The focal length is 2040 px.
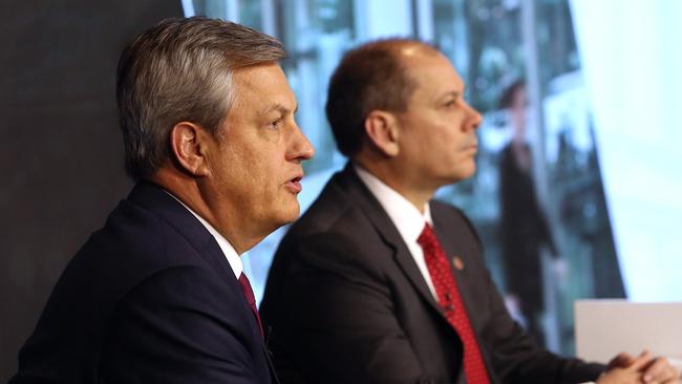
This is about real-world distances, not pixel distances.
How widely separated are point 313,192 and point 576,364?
2904mm

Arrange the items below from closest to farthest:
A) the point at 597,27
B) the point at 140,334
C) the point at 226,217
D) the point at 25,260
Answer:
1. the point at 140,334
2. the point at 226,217
3. the point at 25,260
4. the point at 597,27

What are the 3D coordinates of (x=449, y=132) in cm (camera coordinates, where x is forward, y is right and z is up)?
(561, 30, 16)

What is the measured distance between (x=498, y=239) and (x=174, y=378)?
7034 millimetres

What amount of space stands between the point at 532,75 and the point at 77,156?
5.45 metres

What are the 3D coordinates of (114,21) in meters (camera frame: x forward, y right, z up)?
(4.68, -0.52, 0.39)

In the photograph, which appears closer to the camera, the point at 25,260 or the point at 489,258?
the point at 25,260

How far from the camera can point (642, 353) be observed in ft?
15.9

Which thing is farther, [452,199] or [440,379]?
[452,199]

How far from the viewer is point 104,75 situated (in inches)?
181

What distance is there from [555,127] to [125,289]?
6.97 m

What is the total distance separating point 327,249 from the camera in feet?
15.9

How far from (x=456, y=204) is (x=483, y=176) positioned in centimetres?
21

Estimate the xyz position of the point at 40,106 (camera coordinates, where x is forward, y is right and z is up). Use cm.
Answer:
(443, -65, 19)

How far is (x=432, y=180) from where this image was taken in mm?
5504

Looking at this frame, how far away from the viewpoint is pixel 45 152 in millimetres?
4445

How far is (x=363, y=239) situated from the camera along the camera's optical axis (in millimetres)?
5008

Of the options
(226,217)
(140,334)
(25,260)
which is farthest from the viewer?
(25,260)

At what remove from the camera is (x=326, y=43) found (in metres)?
8.73

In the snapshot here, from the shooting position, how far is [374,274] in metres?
4.87

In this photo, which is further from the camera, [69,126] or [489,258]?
[489,258]

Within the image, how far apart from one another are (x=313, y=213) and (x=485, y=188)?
468 centimetres

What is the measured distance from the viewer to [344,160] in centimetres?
848
